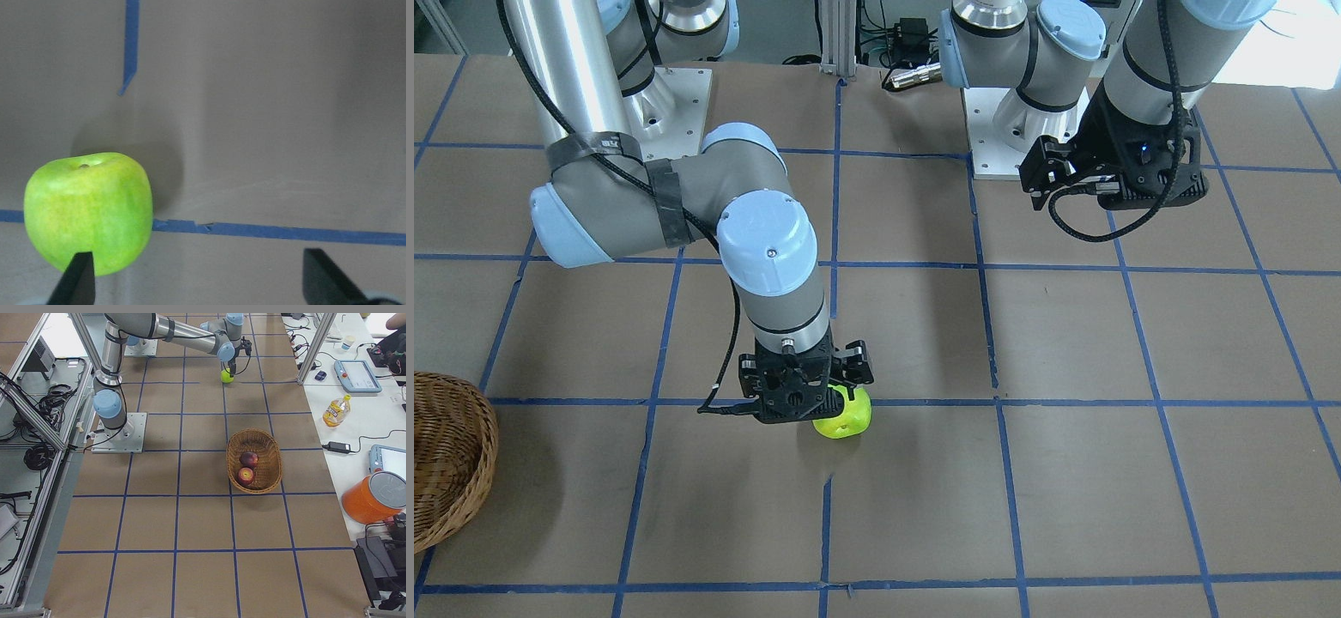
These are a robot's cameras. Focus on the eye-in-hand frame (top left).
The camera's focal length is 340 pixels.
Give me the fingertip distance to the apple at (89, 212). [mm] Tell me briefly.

The apple at (89, 212) is located 72mm from the end effector's fingertips.

